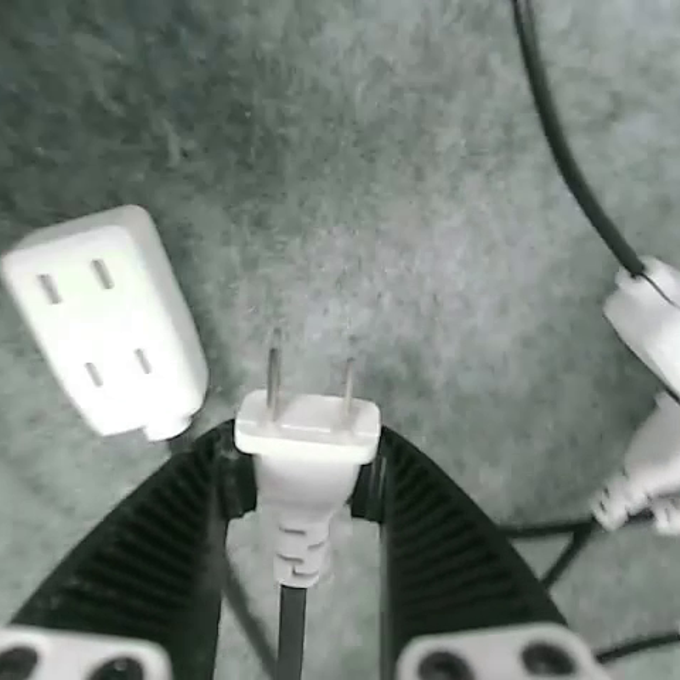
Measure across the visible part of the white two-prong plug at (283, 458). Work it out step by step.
Physical span ≈ 2.4 cm
Edge pixels: (236, 438), (353, 489)
Span in the image = √((353 − 236)² + (489 − 438)²) = 128 px
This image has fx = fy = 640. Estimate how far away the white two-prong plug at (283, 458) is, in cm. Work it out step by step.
Depth = focal length × physical span ÷ span in the image = 640 × 2.4 ÷ 128 = 12.0 cm
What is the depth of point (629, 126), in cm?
15.1
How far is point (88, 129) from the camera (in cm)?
14.3
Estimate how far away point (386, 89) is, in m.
0.143
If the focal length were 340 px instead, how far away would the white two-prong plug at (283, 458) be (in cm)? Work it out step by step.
Depth = focal length × physical span ÷ span in the image = 340 × 2.4 ÷ 128 = 6.4 cm
